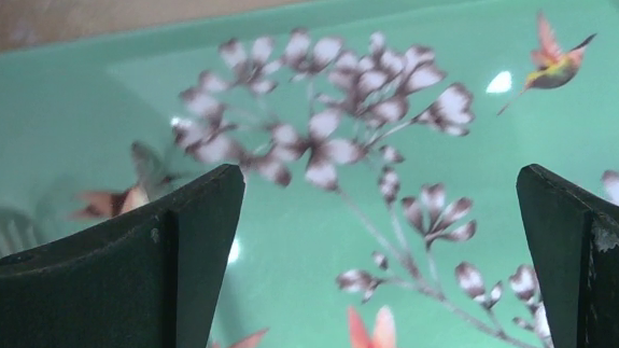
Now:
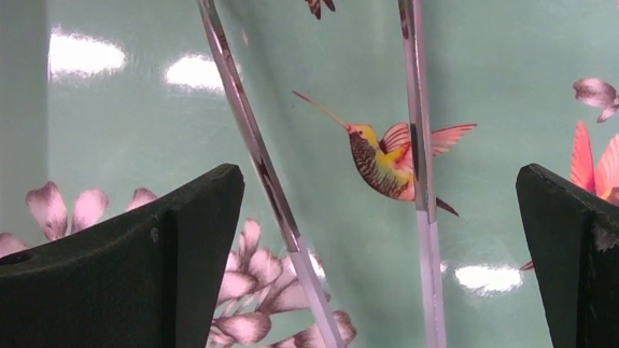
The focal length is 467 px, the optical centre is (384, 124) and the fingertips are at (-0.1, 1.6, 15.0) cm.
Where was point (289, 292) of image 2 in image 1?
out of view
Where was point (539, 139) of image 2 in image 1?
[321, 328]
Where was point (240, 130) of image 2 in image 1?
out of view
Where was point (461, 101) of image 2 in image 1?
[252, 312]
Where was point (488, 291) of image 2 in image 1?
out of view
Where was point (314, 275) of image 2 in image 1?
out of view
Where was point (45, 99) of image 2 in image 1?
out of view
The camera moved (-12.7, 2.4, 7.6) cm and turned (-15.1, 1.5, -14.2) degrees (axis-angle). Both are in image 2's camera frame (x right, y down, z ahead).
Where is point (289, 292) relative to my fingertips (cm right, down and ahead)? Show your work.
Match in image 1: out of view, so can't triangulate
Depth ≈ 19.5 cm
Right of the camera = (x - centre x) × depth / focal length = (289 - 384) × 19.5 / 467 = -4.0 cm
Down from the camera = (y - centre y) × depth / focal length = (292 - 124) × 19.5 / 467 = 7.0 cm
From the fingertips = (right, down, depth) - fingertips = (-4.0, 7.0, 19.5) - (-0.1, 1.6, 15.0) = (-3.9, 5.4, 4.5) cm
Would closing now pinch that exact spot? no
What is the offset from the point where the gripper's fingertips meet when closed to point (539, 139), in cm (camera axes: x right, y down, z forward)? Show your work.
Match in image 1: (321, 328)
Lens distortion: small
Corrected for the turn = (321, 328) rotated by (15.1, -1.5, 14.2) degrees = (283, 174)
Disparity in x = 283 - 539 = -256 px
Pixels from centre = 283 - 384 = -101 px
Depth = (focal length × move right - pixels from centre × move ahead) / disparity = (467 × (-12.7) - (-101) × 7.6) / (-256) = (-5930.9 - (-767.6)) / (-256) = -5163.3 / (-256) = 20.2 cm
Right of the camera = (x - centre x) × depth / focal length = (539 - 384) × 20.2 / 467 = 6.7 cm
Down from the camera = (y - centre y) × depth / focal length = (139 - 124) × 20.2 / 467 = 0.6 cm
From the fingertips = (right, down, depth) - fingertips = (6.7, 0.6, 20.2) - (-0.1, 1.6, 15.0) = (6.8, -1.0, 5.2) cm
Would closing now pinch that exact spot? no
